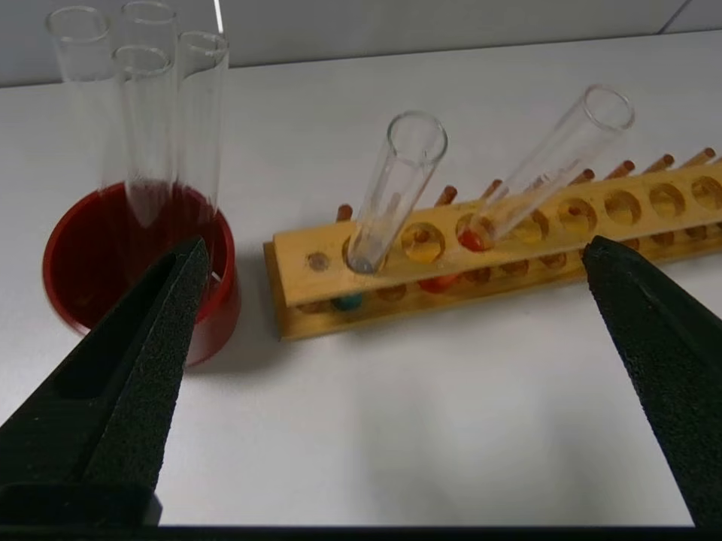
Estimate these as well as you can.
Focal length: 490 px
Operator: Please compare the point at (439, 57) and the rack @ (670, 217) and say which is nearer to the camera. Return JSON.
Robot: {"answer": "rack @ (670, 217)"}
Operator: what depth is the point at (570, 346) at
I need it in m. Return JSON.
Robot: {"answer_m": 0.333}
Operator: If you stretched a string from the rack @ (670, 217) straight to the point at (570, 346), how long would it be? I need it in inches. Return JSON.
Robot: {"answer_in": 4.1}
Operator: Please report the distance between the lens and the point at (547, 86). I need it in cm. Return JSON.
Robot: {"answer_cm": 43.0}
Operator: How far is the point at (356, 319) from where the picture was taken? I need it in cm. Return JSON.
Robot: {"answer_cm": 30.7}
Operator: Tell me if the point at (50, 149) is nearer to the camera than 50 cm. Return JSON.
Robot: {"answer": true}
